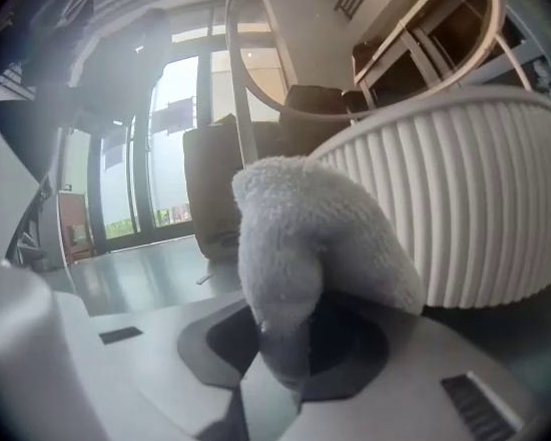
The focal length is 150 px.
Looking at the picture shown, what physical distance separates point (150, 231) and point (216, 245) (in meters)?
1.41

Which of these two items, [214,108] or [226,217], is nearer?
[226,217]

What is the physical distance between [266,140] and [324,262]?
55.3 centimetres

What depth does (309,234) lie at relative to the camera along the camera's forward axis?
0.07m

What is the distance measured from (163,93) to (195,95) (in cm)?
46.4

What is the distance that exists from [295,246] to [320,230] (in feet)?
0.05

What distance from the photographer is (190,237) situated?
1.37m

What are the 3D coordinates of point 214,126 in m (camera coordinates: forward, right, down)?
(0.482, -0.228, -0.342)

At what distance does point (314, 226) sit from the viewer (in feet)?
0.23

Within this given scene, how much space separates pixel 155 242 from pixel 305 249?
6.046 feet

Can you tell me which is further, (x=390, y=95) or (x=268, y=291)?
(x=390, y=95)

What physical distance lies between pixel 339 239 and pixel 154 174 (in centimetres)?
193.2

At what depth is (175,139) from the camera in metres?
1.37

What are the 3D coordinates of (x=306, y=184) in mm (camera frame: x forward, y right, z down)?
(71, 15, -17)

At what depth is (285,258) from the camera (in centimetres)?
7.1

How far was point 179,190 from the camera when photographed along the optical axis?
142.4 cm

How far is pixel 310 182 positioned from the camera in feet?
0.23

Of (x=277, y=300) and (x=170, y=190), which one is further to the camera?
(x=170, y=190)

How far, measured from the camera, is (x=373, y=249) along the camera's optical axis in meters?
0.07

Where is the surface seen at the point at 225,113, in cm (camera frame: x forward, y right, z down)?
(144.7, -57.8, -119.7)

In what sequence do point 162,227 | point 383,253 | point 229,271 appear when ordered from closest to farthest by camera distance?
point 383,253 → point 229,271 → point 162,227

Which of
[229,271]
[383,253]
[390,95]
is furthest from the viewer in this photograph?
[390,95]

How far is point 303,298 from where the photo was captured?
0.234 feet
